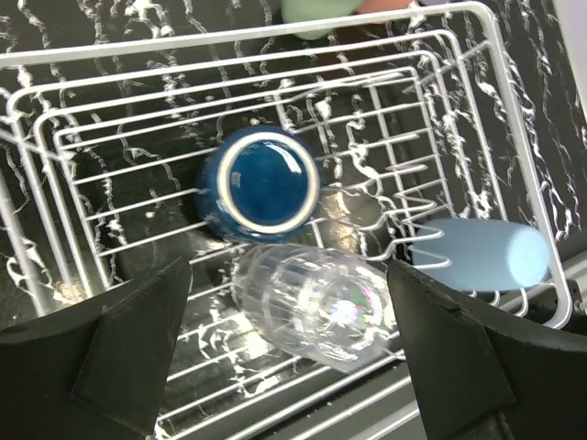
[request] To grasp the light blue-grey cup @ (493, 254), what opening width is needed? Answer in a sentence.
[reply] The breadth of the light blue-grey cup @ (493, 254) is about 0.065 m.
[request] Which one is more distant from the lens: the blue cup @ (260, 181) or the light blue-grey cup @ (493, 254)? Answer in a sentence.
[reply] Measured from the camera, the farther of the blue cup @ (260, 181) and the light blue-grey cup @ (493, 254) is the light blue-grey cup.
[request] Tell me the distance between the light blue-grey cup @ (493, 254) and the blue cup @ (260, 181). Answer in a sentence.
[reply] The estimated distance from the blue cup @ (260, 181) to the light blue-grey cup @ (493, 254) is 0.208 m.
